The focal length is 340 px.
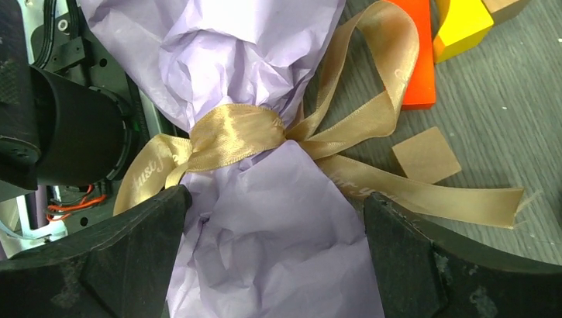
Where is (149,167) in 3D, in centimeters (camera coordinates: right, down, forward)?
(-7.8, 0.5, 19.8)

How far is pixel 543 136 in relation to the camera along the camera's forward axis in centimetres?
17.4

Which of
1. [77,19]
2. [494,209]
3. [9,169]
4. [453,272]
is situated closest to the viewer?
[453,272]

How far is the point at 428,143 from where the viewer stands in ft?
0.536

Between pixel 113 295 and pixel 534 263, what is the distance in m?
0.102

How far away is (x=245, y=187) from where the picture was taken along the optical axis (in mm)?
128

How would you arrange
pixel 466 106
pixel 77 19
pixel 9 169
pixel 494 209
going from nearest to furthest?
pixel 9 169
pixel 494 209
pixel 466 106
pixel 77 19

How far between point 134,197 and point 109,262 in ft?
0.407

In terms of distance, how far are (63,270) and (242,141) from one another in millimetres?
77

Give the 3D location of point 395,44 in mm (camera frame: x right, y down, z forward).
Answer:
(59, -59, 173)

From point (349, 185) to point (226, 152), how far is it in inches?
2.82

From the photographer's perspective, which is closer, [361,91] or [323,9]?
[323,9]

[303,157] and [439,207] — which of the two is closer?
[303,157]

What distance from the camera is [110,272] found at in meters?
0.086

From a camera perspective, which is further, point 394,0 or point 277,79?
point 394,0

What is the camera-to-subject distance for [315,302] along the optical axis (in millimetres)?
125

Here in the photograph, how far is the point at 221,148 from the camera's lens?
134mm

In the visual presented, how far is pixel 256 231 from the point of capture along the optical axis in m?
0.129

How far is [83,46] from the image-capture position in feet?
0.730

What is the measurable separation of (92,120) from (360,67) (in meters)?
0.156

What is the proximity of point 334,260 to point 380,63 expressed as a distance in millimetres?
106

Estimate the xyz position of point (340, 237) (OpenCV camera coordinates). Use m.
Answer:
(0.024, 0.032, 0.136)

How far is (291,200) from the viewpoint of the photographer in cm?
13.0
